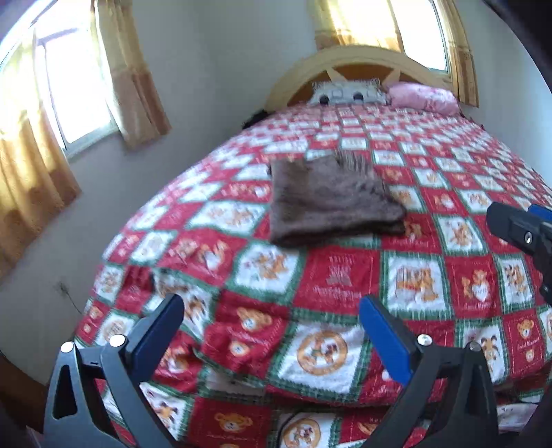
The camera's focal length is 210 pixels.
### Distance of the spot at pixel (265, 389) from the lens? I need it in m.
0.169 metres

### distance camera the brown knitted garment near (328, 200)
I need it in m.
0.323 metres

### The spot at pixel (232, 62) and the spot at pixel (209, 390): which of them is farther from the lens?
the spot at pixel (232, 62)

